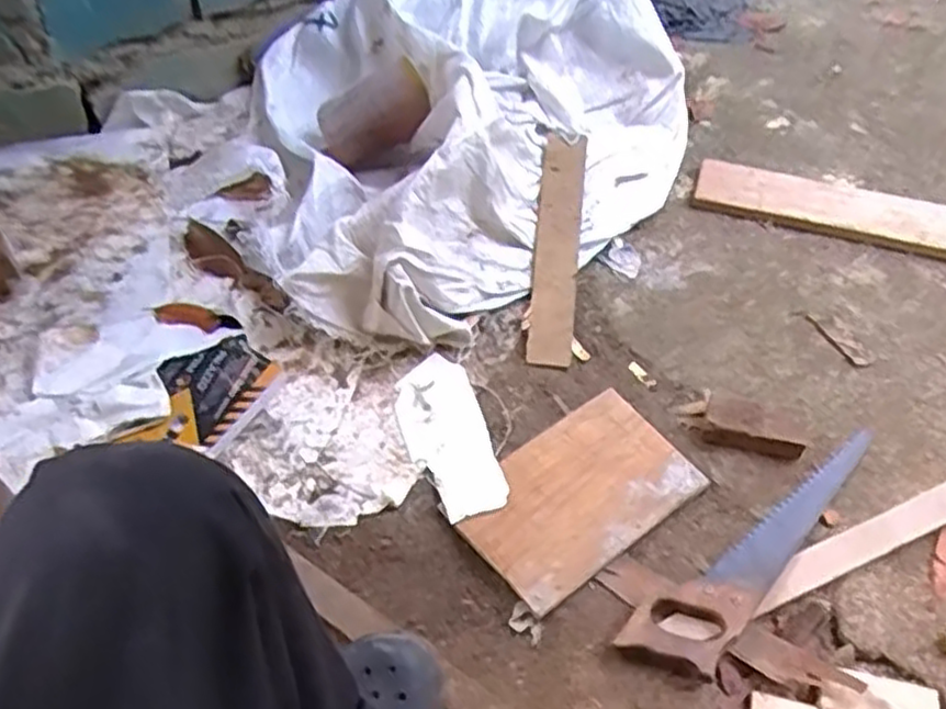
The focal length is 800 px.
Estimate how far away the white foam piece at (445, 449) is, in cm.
98.7
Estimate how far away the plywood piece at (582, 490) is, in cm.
93.6
